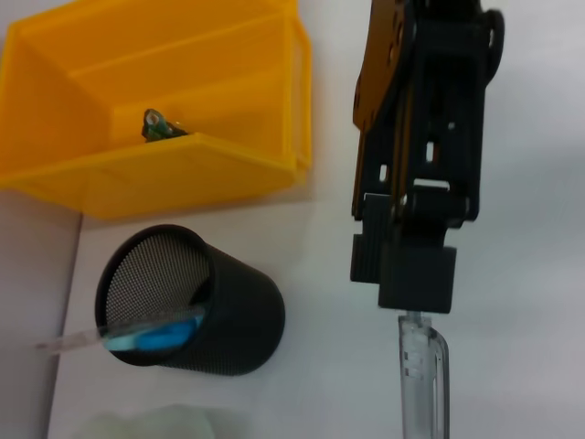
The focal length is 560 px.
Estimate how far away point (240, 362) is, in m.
0.364
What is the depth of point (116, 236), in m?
0.485
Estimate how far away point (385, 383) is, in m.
0.358
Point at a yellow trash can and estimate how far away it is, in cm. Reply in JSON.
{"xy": [222, 66], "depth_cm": 46.5}
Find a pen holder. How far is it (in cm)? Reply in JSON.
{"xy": [165, 272], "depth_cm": 37.7}
